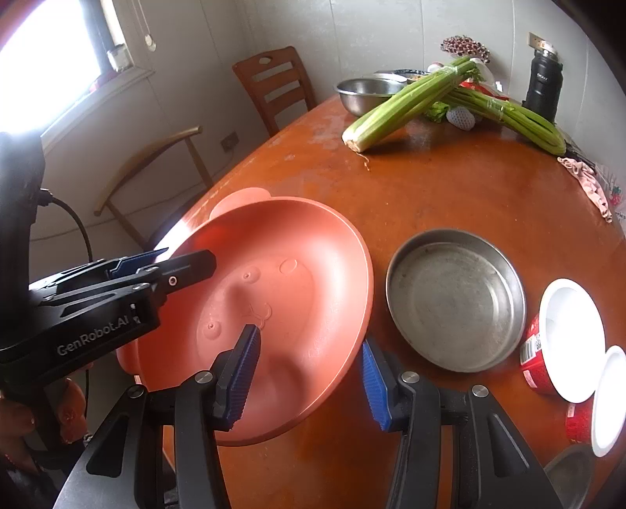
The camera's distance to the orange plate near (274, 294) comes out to 5.8 inches.
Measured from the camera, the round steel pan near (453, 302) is 7.4 inches away.
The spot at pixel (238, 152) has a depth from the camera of 45.2 inches.
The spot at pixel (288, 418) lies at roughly 3.6 inches from the camera.
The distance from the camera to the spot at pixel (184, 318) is 5.6 inches.
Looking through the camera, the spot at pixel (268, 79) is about 31.5 inches away.
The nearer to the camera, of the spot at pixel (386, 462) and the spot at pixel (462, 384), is the spot at pixel (386, 462).
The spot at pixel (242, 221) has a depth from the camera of 6.5 inches.
